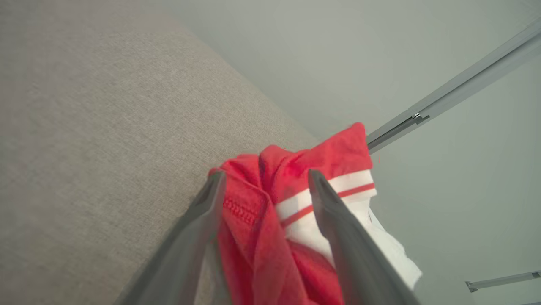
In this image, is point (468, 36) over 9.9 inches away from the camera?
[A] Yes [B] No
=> A
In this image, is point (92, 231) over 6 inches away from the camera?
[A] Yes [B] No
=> B
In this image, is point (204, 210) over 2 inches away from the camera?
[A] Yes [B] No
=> A
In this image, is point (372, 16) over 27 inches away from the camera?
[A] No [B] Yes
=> A
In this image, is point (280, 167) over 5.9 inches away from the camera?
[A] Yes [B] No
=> B
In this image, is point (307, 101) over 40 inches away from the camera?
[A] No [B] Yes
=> A
